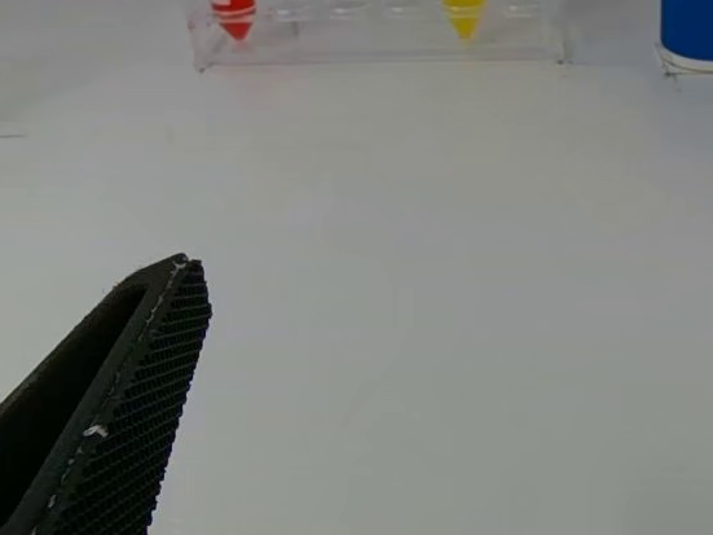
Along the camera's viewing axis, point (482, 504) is 10.2 inches out.
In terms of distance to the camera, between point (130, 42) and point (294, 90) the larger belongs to point (130, 42).
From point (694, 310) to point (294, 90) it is 11.6 inches.
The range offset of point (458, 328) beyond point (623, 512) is 3.1 inches.
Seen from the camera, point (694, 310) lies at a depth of 12.7 inches.
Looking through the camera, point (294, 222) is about 15.9 inches away.
